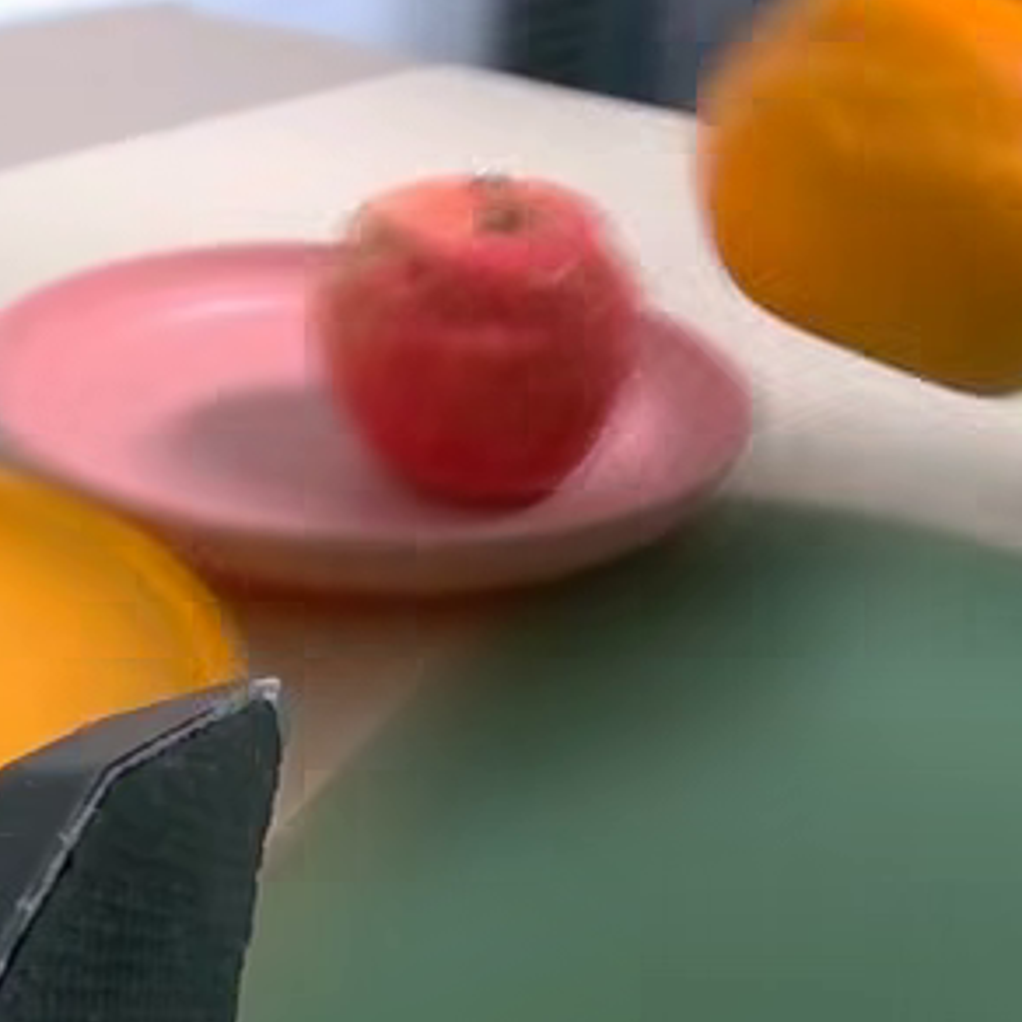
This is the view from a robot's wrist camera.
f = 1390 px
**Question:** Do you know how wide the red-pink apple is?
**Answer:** 7.2 centimeters.

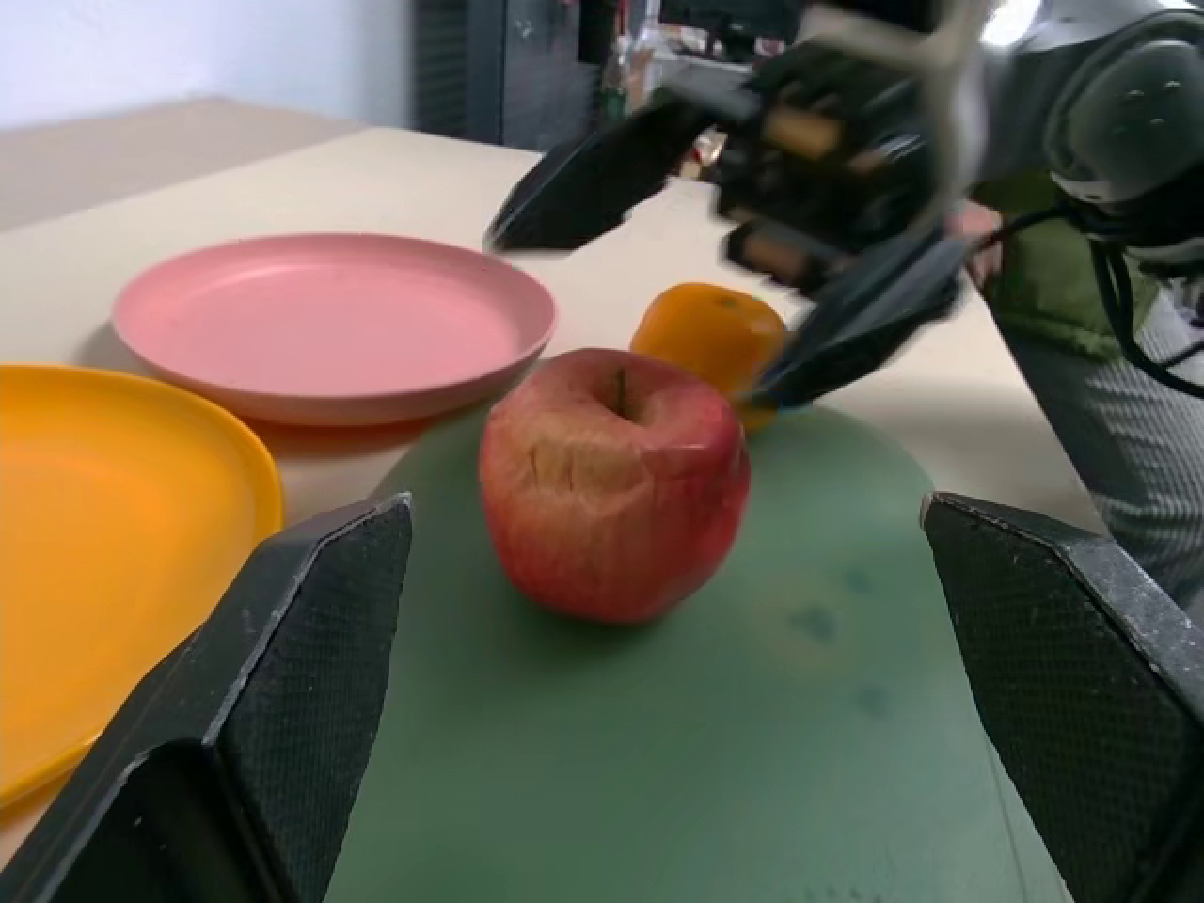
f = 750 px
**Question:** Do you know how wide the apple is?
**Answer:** 7.3 centimeters.

